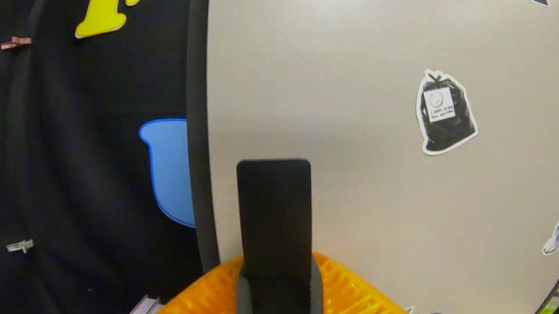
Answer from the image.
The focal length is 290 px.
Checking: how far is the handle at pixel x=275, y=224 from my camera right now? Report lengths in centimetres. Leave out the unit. 11.3
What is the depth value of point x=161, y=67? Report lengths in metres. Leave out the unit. 0.617
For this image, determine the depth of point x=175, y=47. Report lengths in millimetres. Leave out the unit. 609
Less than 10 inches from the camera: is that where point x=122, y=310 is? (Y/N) N
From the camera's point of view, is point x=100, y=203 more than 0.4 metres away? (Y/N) Y
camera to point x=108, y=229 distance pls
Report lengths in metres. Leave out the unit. 0.642
